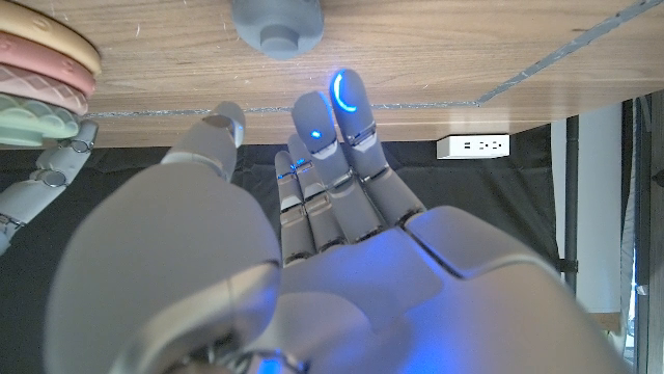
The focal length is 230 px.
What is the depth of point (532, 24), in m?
0.180
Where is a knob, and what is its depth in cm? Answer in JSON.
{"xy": [277, 24], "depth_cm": 14.5}
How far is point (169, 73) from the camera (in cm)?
24.0
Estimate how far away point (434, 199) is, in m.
0.606
